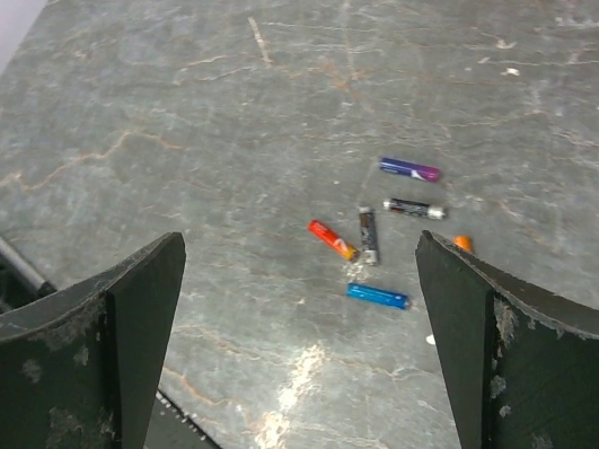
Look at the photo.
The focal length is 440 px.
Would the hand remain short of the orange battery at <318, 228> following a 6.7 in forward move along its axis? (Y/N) N
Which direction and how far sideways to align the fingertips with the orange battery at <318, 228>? I'd say 0.6 in to the right.
